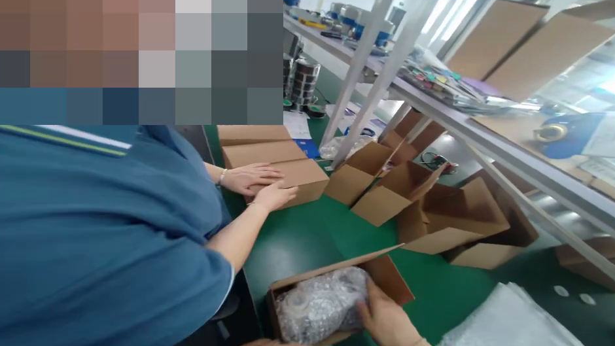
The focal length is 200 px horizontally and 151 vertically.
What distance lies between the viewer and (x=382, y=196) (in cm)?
54.1

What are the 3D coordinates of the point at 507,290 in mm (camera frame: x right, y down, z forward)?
(593, 466, 514)

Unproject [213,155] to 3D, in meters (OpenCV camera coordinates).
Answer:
(-0.330, -0.081, 0.790)

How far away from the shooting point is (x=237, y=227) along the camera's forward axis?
1.194ft

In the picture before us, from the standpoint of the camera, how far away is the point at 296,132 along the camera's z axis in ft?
3.357

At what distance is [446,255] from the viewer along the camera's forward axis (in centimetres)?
59.1

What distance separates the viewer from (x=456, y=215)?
1.888 feet

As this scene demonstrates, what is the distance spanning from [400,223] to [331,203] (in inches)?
9.57

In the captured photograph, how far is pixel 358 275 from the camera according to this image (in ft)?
1.359

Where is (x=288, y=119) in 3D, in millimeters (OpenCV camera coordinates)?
(-93, -381, 1127)

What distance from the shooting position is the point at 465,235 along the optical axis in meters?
0.487

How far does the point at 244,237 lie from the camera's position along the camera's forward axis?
1.168 feet

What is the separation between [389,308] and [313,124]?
1.035 m

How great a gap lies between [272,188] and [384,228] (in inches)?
16.94

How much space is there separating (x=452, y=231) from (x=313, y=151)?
2.117 ft

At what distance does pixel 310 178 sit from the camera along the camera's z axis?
1.920ft
